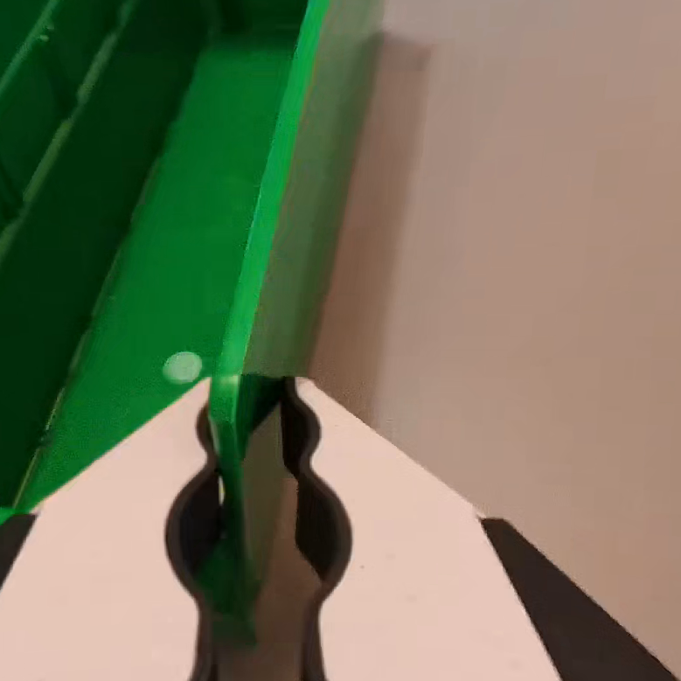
From where this photo was taken, how far away is the spot at (313, 113)? Give it in mm.
160
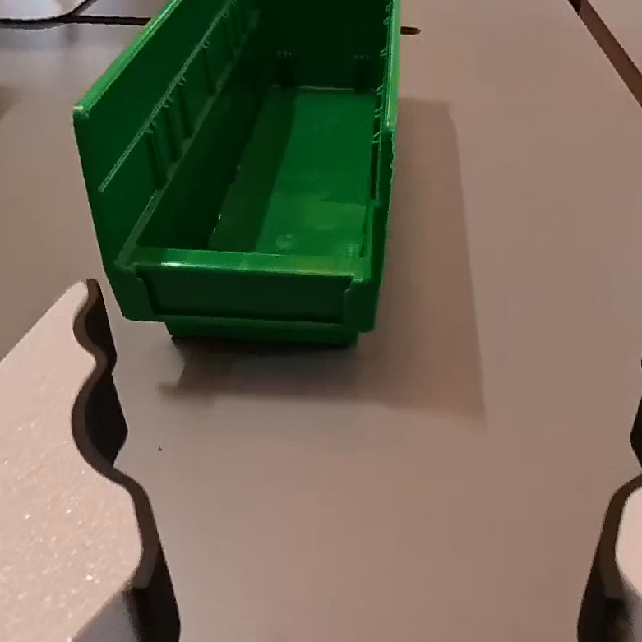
From where this photo was taken, how far away is the spot at (450, 18)? Give it in mm.
599
